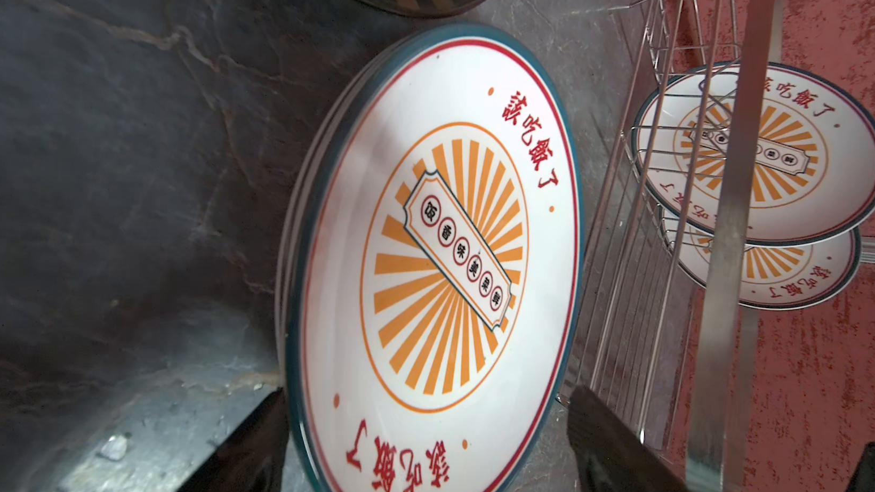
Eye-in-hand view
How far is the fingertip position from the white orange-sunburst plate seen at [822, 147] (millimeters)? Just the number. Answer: 412
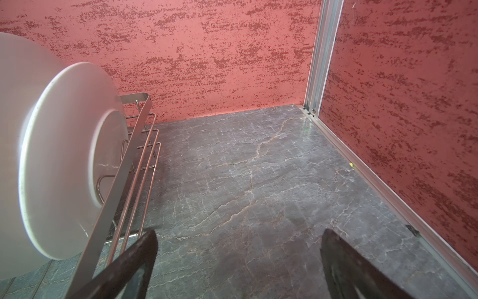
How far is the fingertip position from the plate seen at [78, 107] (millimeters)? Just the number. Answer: 153
